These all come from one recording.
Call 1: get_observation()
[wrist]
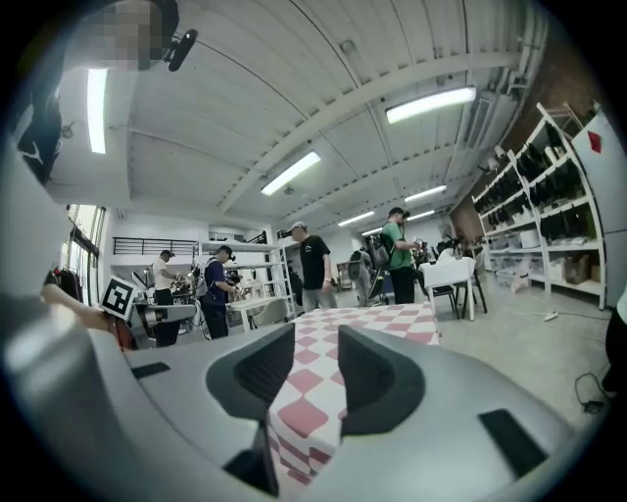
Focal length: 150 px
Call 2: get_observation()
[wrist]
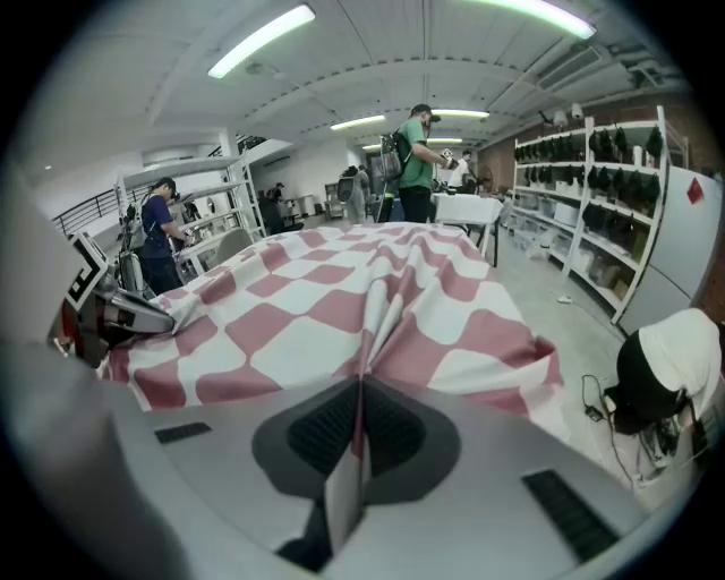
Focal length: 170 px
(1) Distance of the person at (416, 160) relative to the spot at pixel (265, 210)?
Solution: roughly 2.86 m
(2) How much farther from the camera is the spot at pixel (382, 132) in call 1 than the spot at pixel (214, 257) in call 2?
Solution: 0.80 m
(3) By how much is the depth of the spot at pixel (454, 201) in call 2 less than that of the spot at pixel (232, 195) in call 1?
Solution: 1.23 m
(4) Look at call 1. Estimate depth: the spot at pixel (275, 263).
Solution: roughly 3.54 m
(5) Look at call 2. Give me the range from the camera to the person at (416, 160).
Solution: roughly 1.18 m
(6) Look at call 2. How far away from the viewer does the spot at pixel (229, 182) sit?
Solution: roughly 2.02 m
